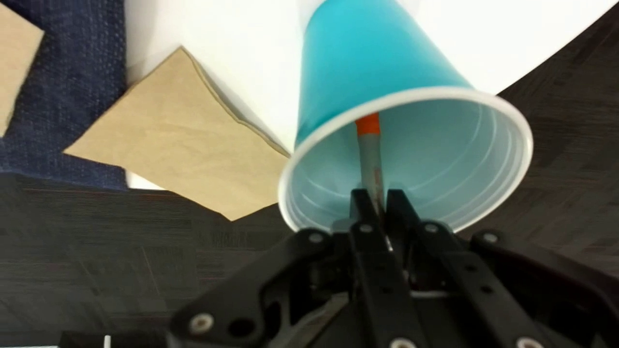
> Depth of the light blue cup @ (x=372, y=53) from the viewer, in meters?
0.135
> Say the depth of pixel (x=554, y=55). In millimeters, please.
1086
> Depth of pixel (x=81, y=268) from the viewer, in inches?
73.6
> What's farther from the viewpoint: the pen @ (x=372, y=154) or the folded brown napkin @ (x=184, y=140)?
folded brown napkin
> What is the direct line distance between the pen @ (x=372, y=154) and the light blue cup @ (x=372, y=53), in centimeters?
5.2
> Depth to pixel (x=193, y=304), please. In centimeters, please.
9.0
